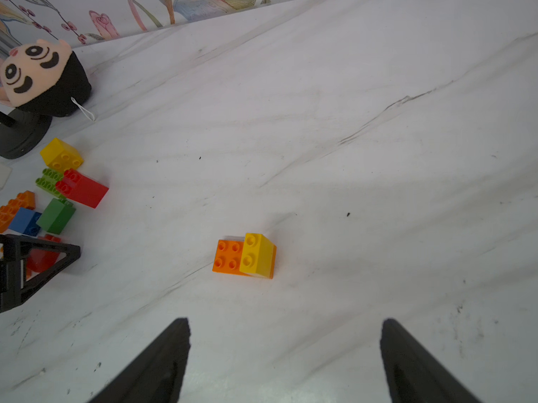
The fingertips would come level with the small yellow lego brick at <61, 155> after a forward move of 27.1 centimeters.
Aligning the TCP with the small yellow lego brick at <61, 155> requires a shift to the left.
